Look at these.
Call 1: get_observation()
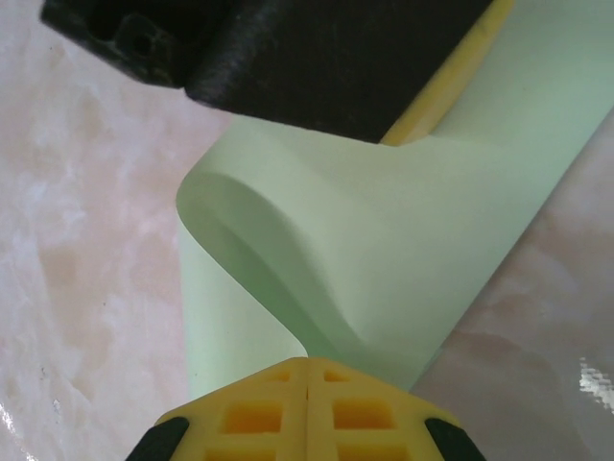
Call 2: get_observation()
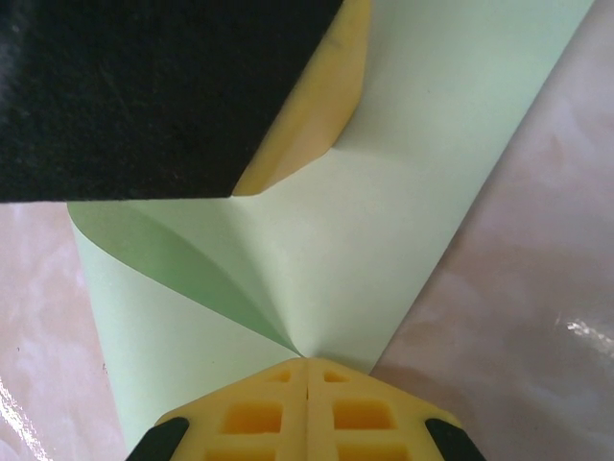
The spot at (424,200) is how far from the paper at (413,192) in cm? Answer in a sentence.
The paper at (413,192) and the spot at (424,200) sit about 0.3 cm from each other.
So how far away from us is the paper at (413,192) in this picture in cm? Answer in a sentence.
From the lens, the paper at (413,192) is about 8.5 cm away.
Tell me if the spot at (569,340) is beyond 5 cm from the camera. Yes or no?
Yes.
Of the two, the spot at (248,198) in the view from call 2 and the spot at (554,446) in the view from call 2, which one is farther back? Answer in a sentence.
Between the spot at (554,446) in the view from call 2 and the spot at (248,198) in the view from call 2, the one that lies farther from the camera is the spot at (248,198) in the view from call 2.
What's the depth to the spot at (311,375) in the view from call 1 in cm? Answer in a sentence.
From where the picture was taken, the spot at (311,375) in the view from call 1 is about 8.0 cm away.
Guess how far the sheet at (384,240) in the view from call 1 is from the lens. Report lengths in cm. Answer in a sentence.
From where the picture was taken, the sheet at (384,240) in the view from call 1 is about 10.8 cm away.
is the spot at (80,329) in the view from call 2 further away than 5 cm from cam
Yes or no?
Yes.
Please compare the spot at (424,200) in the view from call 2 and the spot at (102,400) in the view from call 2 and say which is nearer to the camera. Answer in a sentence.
The spot at (424,200) in the view from call 2 and the spot at (102,400) in the view from call 2 differ in depth, and the closer of them is the spot at (424,200) in the view from call 2.
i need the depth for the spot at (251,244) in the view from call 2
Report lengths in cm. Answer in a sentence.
The spot at (251,244) in the view from call 2 appears at a camera distance of 10.0 cm.
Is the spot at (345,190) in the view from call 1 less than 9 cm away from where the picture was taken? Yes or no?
No.
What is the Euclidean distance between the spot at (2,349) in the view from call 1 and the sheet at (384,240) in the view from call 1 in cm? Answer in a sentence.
Taking depth into account, the spot at (2,349) in the view from call 1 and the sheet at (384,240) in the view from call 1 are 17.9 cm apart.
